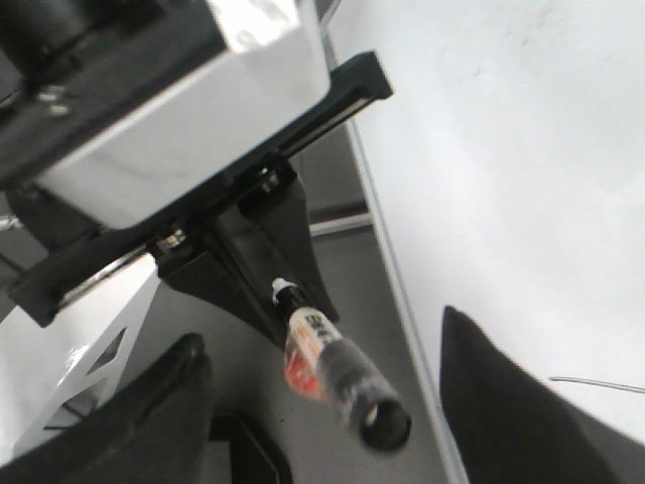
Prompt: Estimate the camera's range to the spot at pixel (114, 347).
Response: Around 49.3 centimeters.

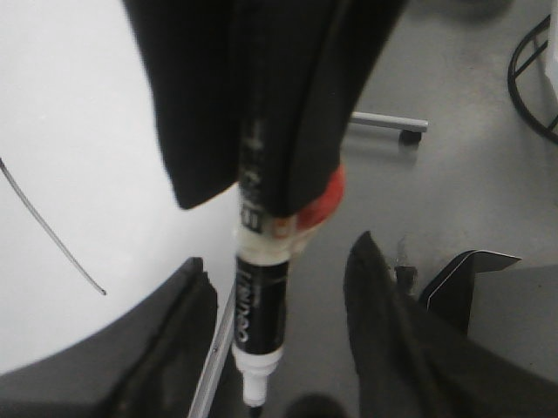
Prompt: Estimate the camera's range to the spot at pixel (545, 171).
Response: Around 114.1 centimeters.

